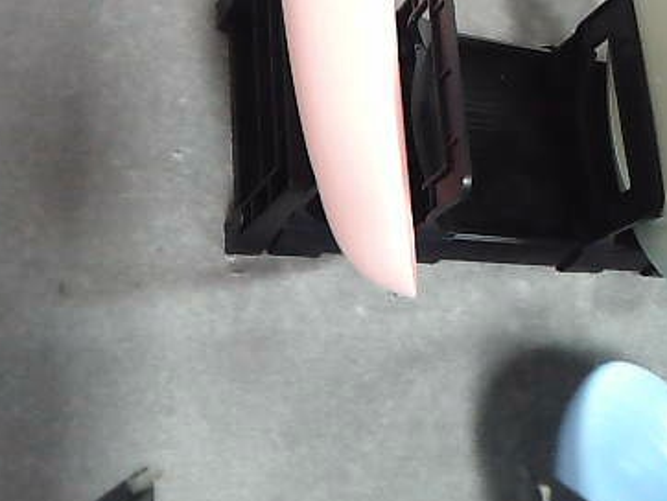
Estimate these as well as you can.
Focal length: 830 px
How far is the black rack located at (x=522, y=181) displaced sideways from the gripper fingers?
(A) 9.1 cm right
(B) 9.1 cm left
(A) 9.1 cm right
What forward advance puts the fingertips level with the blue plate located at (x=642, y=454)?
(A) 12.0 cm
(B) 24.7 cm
(B) 24.7 cm
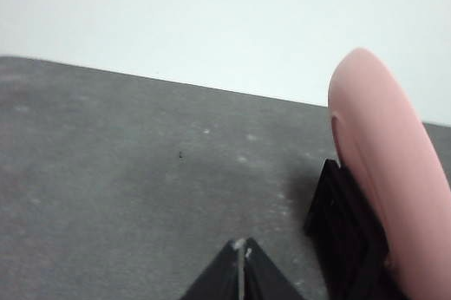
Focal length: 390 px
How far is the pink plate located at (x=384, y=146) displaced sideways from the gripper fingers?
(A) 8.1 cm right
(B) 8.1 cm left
(A) 8.1 cm right
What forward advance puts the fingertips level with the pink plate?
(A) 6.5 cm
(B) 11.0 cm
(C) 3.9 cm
(B) 11.0 cm
